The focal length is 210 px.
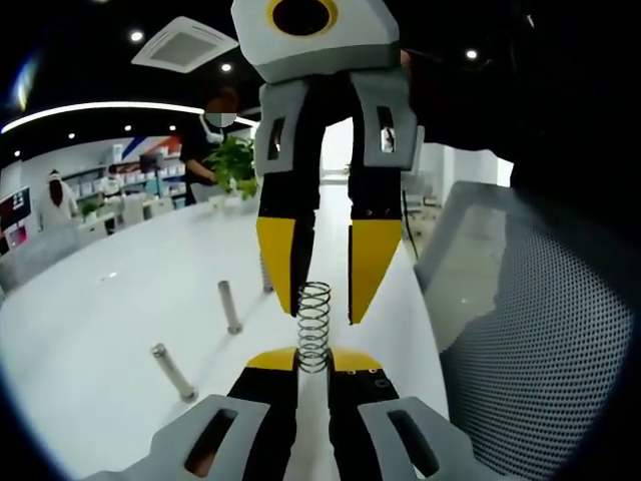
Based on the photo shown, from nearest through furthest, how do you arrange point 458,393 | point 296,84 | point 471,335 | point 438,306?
point 296,84 → point 458,393 → point 471,335 → point 438,306

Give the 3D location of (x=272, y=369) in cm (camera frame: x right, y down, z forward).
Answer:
(-2.1, 5.3, 8.0)

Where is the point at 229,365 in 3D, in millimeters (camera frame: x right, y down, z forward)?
(-81, 106, 157)

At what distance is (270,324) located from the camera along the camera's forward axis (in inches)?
8.51

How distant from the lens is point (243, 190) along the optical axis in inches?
29.36

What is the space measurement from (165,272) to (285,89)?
15.27 inches

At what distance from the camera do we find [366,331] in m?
0.20

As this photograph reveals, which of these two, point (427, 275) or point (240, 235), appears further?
point (240, 235)

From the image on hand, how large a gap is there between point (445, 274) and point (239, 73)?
156.06 inches

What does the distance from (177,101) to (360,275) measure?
4502 millimetres

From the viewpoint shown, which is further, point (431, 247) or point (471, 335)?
point (431, 247)

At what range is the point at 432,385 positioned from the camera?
0.428ft

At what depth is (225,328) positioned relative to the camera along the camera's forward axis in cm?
20.5

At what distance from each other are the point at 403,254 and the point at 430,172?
420.1 centimetres

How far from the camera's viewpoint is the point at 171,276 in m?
0.32

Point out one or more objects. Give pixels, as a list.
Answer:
- spring [313, 323]

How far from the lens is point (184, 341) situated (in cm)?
17.7

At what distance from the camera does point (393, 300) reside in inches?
10.01
